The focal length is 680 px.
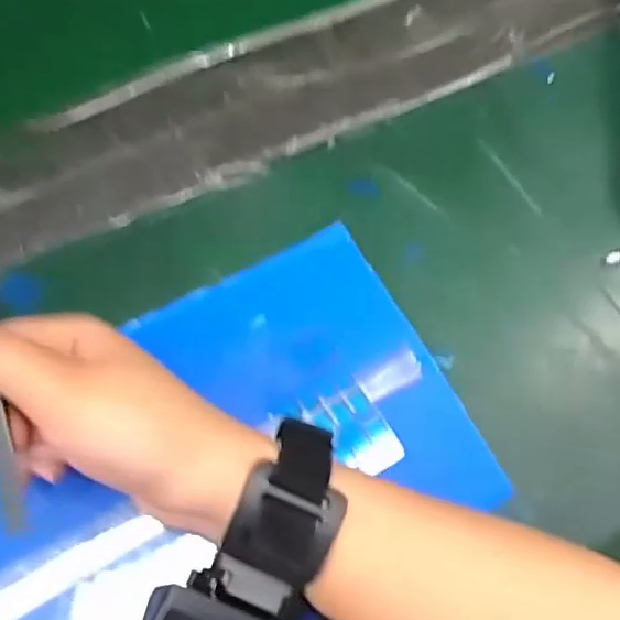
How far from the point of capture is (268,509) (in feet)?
0.748

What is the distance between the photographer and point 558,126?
1.323 feet

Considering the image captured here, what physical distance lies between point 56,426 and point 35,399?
1.2cm

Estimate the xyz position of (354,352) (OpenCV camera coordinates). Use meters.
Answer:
(0.021, 0.021, 0.322)

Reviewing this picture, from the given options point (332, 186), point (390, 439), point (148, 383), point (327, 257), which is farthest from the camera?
point (332, 186)

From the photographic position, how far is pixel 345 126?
38.7 cm

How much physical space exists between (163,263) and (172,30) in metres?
0.835

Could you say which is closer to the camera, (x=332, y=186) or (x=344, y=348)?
(x=344, y=348)

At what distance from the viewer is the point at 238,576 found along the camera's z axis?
241 millimetres

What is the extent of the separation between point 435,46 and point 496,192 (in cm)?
10.7

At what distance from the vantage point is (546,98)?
0.409 meters

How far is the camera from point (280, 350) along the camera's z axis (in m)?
0.321

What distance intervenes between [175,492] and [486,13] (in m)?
0.354

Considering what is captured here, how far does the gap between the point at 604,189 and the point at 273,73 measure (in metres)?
0.200

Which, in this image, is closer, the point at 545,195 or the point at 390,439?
the point at 390,439

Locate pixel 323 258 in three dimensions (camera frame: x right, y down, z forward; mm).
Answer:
(6, -25, 341)

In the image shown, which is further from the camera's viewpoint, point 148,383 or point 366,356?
point 366,356

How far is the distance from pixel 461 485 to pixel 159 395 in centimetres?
14.6

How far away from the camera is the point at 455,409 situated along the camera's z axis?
31.5 centimetres

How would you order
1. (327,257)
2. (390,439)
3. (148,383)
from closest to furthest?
(148,383) → (390,439) → (327,257)

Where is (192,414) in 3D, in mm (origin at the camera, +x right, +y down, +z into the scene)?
(-40, 36, 230)

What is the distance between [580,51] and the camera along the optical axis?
0.430 metres

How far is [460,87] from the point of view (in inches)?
15.95
